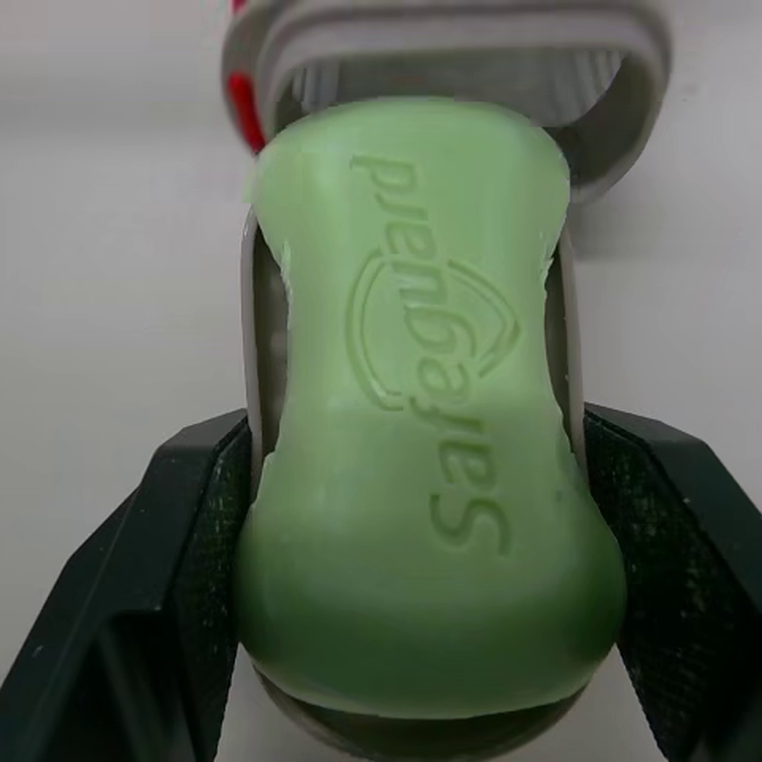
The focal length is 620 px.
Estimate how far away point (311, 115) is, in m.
0.09
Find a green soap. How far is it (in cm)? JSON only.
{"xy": [432, 572], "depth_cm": 6.8}
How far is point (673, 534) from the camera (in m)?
0.07
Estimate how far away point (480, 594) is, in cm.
6.8
